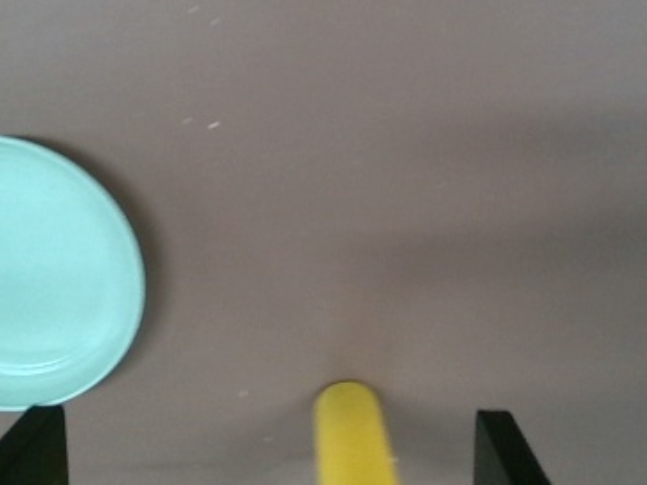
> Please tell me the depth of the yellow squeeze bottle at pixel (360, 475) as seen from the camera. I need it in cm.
42.5 centimetres
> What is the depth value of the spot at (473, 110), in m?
0.464 metres
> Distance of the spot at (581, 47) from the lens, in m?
0.451 metres
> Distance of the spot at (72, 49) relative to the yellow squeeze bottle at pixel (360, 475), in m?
0.325 metres
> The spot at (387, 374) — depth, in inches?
20.8 inches
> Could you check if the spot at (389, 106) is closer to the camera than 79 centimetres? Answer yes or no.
yes
